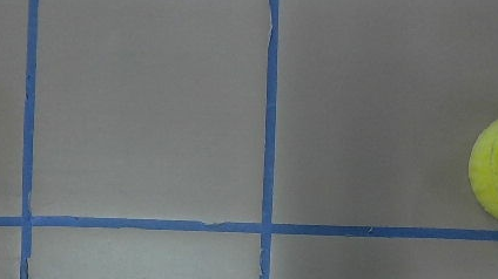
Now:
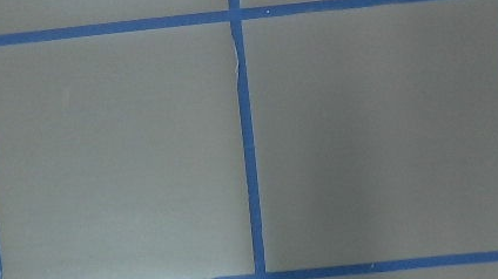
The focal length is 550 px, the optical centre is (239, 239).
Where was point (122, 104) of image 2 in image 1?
[162, 53]
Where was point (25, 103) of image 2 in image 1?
[75, 42]
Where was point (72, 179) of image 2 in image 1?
[106, 116]
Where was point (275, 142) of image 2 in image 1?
[296, 104]
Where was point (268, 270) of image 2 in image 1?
[274, 221]
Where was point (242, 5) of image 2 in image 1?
out of view
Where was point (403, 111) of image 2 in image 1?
[416, 91]
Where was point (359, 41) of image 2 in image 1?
[384, 22]
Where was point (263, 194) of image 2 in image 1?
[279, 150]
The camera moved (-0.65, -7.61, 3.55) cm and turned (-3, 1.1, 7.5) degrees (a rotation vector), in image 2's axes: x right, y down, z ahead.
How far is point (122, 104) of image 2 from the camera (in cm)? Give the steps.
Same point in image 1: (162, 53)
Lens distortion: small
Corrected for the turn = (162, 53) rotated by (3, -1.1, -7.5) degrees = (124, 32)
Parallax in y = 32 − 104 = -72 px
Pixels from centre = 32 − 239 = -207 px
Depth = (focal length × move down − pixels from centre × move ahead) / parallax = (550 × (-7.61) − (-207) × 3.55) / (-72) = (-4185.5 − (-734.85)) / (-72) = -3450.65 / (-72) = 47.9 cm
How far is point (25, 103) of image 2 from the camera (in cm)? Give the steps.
Same point in image 1: (75, 42)
Lens distortion: small
Corrected for the turn = (75, 42) rotated by (3, -1.1, -7.5) degrees = (33, 32)
Parallax in y = 32 − 103 = -71 px
Pixels from centre = 32 − 239 = -207 px
Depth = (focal length × move down − pixels from centre × move ahead) / parallax = (550 × (-7.61) − (-207) × 3.55) / (-71) = (-4185.5 − (-734.85)) / (-71) = -3450.65 / (-71) = 48.6 cm
